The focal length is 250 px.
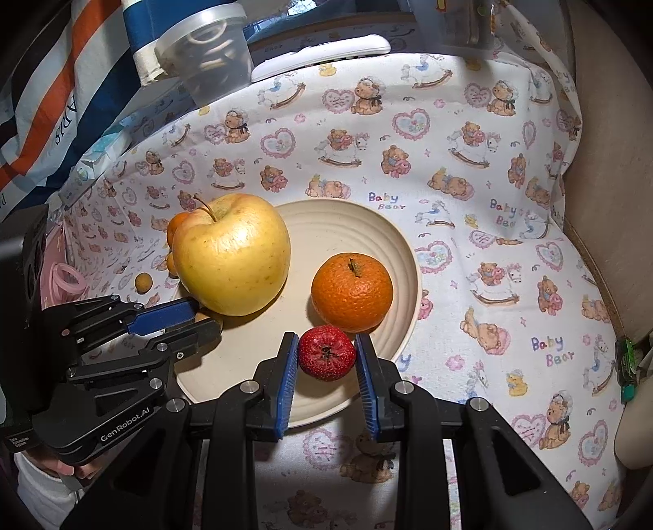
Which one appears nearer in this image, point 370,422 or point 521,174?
point 370,422

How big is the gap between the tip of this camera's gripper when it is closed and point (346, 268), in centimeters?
4.3

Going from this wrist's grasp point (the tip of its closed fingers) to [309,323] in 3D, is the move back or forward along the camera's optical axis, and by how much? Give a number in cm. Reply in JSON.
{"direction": "forward", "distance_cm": 4.0}

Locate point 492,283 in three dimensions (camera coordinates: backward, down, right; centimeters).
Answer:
(-16.6, 0.7, 13.0)

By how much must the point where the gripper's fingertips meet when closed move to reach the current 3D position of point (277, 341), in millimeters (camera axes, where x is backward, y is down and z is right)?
(-36, 9, -35)

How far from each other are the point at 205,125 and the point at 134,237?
264mm

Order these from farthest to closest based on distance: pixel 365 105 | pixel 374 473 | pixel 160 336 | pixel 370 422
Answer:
1. pixel 365 105
2. pixel 160 336
3. pixel 374 473
4. pixel 370 422

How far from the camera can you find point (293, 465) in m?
0.113

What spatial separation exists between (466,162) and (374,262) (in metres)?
0.157

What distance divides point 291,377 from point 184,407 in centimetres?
4.5

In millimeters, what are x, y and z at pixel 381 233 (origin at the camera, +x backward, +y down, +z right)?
(-190, -32, 43)

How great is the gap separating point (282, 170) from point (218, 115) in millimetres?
94

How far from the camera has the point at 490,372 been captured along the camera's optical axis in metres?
0.124

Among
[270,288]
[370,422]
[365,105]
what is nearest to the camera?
[370,422]

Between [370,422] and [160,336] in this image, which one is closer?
[370,422]

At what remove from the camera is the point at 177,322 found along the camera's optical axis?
0.162 meters

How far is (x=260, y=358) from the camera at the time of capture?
160 millimetres

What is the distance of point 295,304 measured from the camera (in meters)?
0.180

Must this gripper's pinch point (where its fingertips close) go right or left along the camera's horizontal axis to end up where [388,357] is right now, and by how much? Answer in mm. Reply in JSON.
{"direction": "right", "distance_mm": 31}

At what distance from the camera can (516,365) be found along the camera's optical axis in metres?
0.123

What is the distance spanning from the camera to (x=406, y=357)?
5.50 inches

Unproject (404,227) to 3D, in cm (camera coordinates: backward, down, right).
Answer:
(-21.3, -4.2, 6.9)

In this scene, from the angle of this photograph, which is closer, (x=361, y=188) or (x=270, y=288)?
(x=270, y=288)

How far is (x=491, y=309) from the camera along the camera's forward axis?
153 mm

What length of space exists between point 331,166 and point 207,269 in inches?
6.63

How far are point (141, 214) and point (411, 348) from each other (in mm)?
409

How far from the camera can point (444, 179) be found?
8.61 inches
